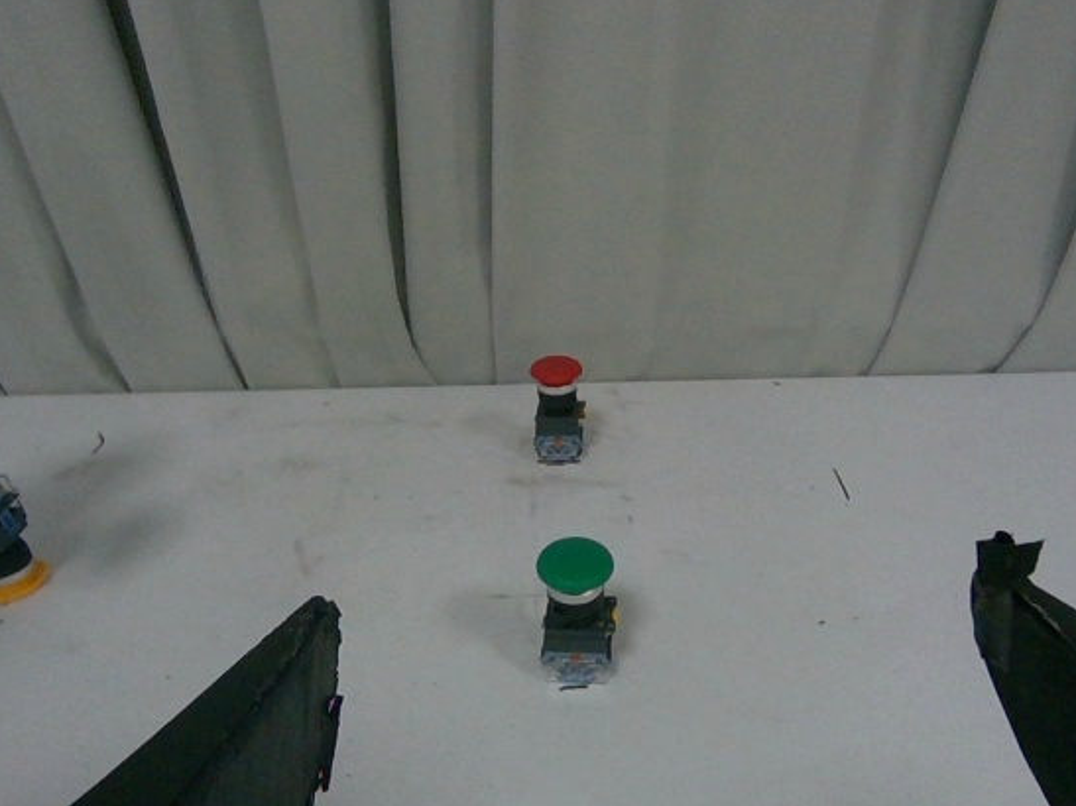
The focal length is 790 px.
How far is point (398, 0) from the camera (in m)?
0.504
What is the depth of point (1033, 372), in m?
0.693
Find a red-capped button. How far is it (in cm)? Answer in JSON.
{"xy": [551, 370], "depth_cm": 56.8}
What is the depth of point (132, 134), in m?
0.567
